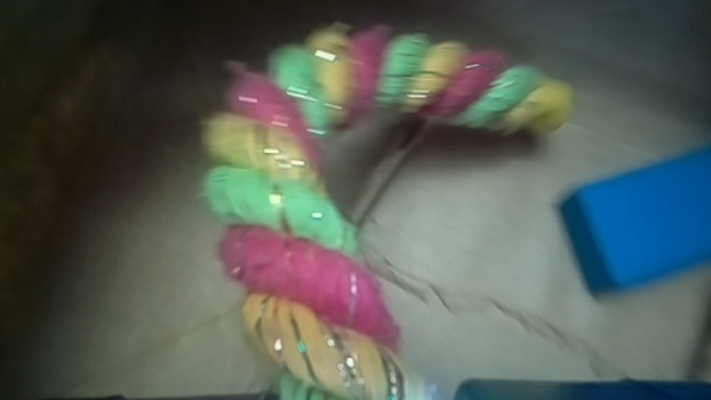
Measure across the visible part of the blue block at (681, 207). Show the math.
Real size ≈ 2.8 cm
Endpoints: (666, 161), (699, 263)
Apparent size = √((699 - 666)² + (263 - 161)²) = 107 px
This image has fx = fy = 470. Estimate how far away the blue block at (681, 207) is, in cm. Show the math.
Distance from the camera = focal length · real size / apparent size = 470 · 2.8 / 107 = 12.3 cm
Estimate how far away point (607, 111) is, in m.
0.131
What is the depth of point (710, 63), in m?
0.119
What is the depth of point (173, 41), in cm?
13.6
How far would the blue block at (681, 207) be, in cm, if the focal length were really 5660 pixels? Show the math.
Distance from the camera = focal length · real size / apparent size = 5660 · 2.8 / 107 = 148.1 cm
